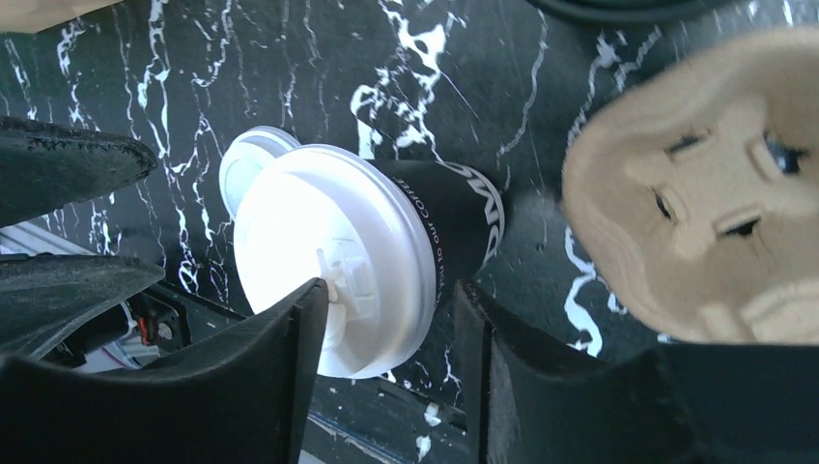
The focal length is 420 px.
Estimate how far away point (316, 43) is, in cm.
25.6
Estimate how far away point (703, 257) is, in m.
0.19
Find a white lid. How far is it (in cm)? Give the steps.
Position in the image: (328, 222)
Opposite edges: (255, 181), (421, 341)
Size in the image = √((421 − 255)² + (341 − 181)²) = 231 px
Real size ≈ 8.2 cm
Distance = focal length × real size / size in the image = 420 × 8.2 / 231 = 14.9 cm
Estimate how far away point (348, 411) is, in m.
0.37
